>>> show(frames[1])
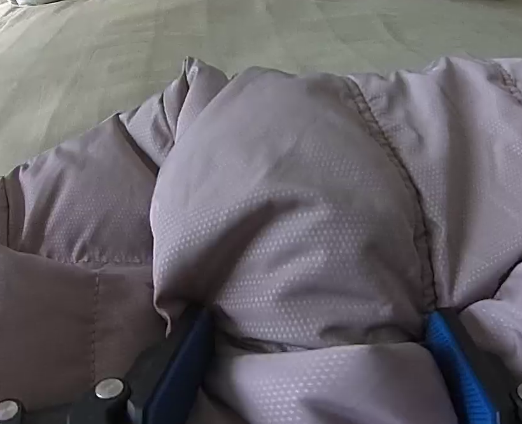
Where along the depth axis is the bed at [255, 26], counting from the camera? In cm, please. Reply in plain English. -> Close to 36.2cm.
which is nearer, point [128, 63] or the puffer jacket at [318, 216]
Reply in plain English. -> the puffer jacket at [318, 216]
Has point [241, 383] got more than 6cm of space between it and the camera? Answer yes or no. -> yes
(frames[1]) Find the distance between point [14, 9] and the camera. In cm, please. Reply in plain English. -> Maybe 49.3cm.
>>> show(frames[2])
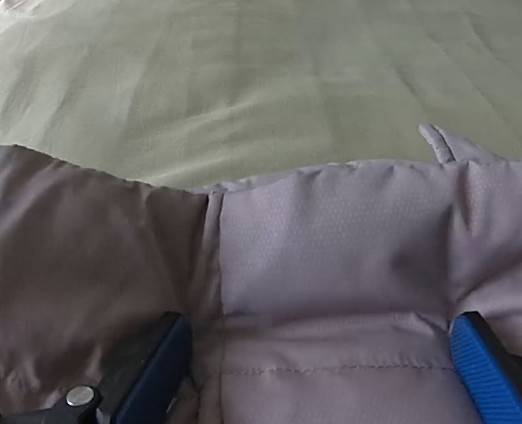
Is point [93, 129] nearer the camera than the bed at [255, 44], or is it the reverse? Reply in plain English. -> Point [93, 129] is nearer.
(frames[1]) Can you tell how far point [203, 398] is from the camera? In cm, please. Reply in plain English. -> 9.3cm from the camera.
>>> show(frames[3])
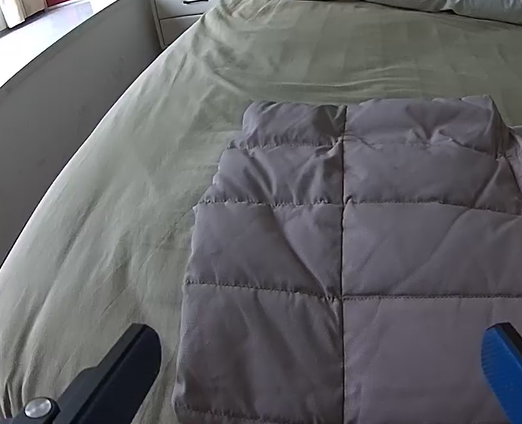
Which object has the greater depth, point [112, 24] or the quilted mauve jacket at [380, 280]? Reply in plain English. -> Point [112, 24] is the farther one.
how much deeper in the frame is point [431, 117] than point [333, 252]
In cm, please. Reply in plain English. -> Roughly 7.2cm farther from the camera.
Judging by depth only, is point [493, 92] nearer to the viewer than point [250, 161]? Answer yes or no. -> no
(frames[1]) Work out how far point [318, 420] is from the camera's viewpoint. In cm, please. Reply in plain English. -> It's about 7.7cm away.
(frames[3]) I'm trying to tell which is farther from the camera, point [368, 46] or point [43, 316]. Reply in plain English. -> Point [368, 46].
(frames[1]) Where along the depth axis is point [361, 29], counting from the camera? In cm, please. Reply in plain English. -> 37.4cm, roughly.
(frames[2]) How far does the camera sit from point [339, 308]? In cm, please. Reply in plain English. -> Roughly 11.9cm.
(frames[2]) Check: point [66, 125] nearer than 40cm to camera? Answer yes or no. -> yes
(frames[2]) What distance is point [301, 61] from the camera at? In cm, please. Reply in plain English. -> About 27.5cm from the camera.
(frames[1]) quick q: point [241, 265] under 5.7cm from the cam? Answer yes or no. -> no
